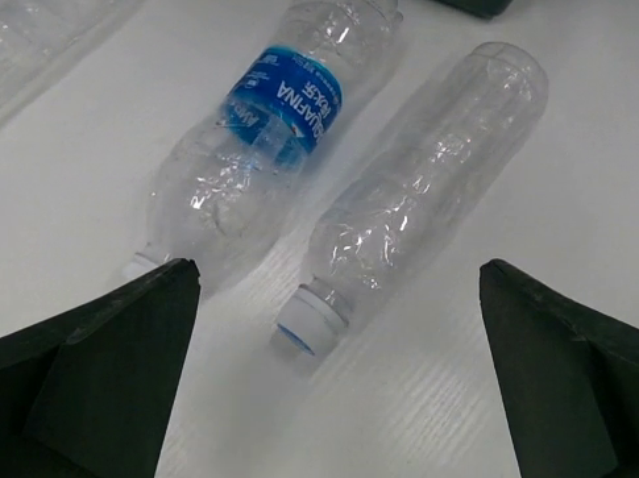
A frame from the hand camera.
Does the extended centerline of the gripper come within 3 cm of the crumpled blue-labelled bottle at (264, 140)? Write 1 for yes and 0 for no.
0
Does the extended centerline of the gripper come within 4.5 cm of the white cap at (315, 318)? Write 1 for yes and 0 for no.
0
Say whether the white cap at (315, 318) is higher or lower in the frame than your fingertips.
lower
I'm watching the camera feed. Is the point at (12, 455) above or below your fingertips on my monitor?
below
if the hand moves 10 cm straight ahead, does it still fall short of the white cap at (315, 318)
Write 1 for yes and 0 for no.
0
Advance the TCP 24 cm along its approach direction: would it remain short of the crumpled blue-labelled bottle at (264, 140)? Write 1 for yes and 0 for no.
0
